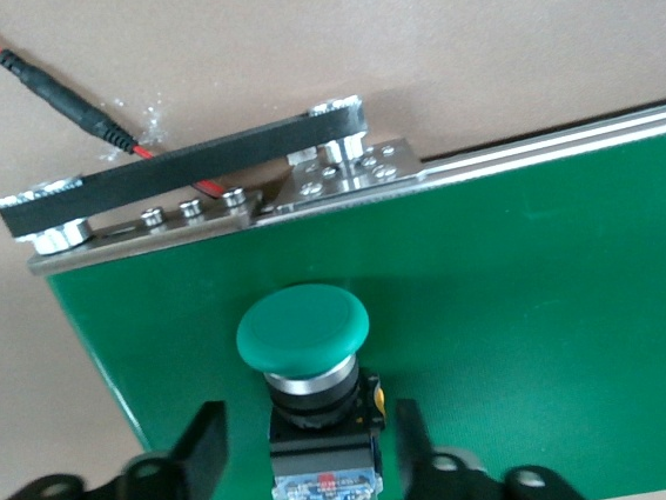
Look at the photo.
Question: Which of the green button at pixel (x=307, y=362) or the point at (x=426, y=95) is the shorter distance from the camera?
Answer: green button at pixel (x=307, y=362)

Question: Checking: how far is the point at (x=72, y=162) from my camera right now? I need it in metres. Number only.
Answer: 0.207

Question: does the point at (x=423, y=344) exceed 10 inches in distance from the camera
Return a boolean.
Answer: false

